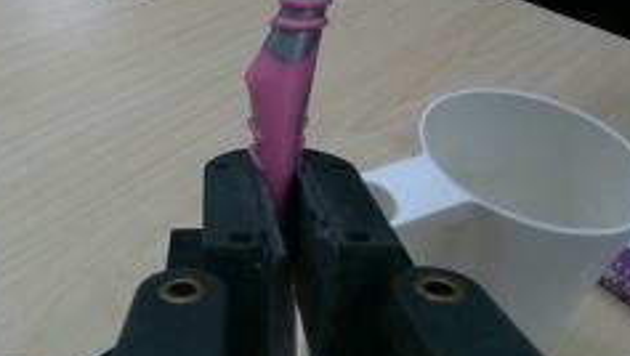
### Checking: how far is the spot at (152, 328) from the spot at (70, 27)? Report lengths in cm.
40.3

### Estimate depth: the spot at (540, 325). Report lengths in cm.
21.5

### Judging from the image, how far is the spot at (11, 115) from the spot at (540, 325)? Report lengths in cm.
29.4

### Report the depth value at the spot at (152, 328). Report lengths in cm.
6.2

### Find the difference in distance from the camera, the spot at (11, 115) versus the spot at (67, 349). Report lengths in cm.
9.8

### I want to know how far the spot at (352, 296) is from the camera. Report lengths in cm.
7.8

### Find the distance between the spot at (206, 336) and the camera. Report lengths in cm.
6.2

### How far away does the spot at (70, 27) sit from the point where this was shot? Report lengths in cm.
40.6

